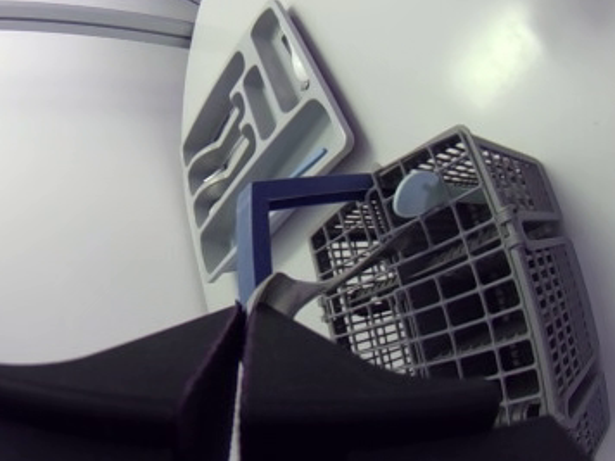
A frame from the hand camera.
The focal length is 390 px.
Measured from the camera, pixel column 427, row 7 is 12.6 in away.
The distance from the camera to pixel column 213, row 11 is 29.1 in.
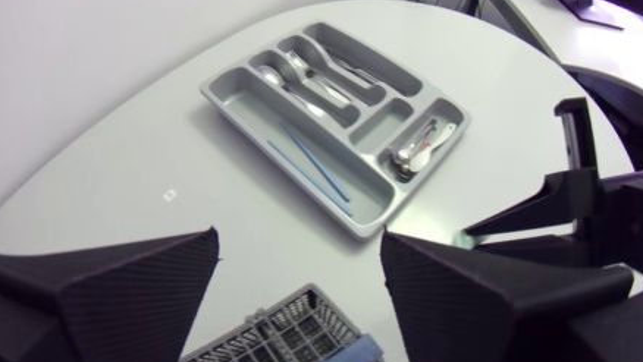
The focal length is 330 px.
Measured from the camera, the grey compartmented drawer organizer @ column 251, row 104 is 21.7 in away.
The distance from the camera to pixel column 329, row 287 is 15.4 in.
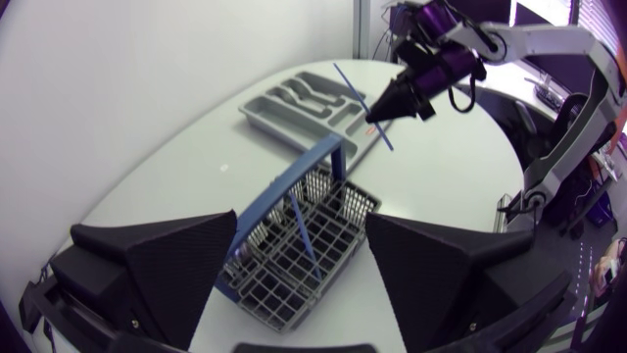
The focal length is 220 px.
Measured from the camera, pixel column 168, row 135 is 24.6 in away.
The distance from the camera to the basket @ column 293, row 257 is 9.9 in.
